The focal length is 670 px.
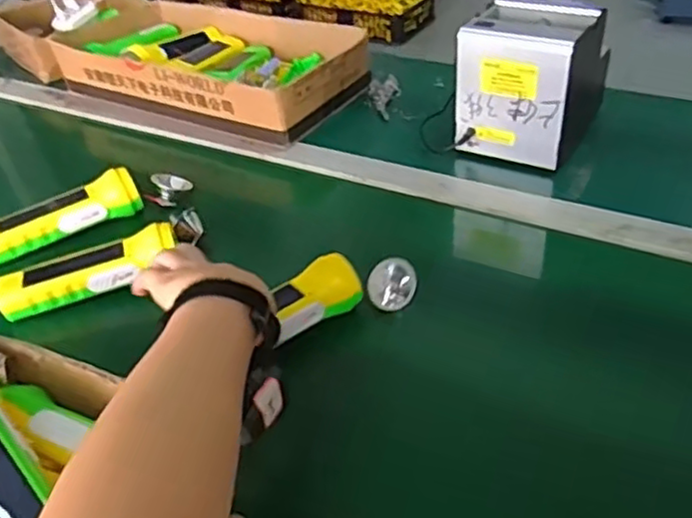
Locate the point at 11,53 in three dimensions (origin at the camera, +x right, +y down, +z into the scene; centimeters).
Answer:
(-54.8, -33.7, 111.8)

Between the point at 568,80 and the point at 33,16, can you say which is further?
the point at 33,16

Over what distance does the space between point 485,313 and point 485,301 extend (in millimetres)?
18

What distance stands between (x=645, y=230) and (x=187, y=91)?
21.95 inches

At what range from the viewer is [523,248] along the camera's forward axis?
31.32 inches

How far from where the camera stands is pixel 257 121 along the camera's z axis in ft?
2.659

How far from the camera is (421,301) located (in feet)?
3.438

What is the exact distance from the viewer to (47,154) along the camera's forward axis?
1.186 meters

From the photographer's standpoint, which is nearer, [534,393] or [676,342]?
[676,342]

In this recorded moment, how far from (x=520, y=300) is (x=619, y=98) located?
0.319 metres

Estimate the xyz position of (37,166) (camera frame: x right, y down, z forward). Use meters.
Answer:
(-0.541, -0.163, 1.192)

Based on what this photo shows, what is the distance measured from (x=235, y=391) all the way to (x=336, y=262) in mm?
235

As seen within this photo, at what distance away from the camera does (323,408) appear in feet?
1.763

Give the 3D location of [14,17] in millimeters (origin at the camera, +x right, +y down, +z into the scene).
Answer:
(-536, -391, 1104)

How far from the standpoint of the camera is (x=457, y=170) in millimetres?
793

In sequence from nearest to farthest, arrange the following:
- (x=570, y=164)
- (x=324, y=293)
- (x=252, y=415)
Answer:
(x=252, y=415), (x=324, y=293), (x=570, y=164)

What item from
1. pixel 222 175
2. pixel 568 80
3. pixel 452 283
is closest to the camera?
pixel 568 80

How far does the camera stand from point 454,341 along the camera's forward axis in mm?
1018

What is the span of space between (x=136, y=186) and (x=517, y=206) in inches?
16.08

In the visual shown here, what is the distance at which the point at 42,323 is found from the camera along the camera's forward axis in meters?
0.628

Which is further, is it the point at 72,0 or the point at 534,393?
the point at 72,0

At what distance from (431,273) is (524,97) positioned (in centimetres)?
40.0

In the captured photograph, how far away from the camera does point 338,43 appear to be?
0.941 metres
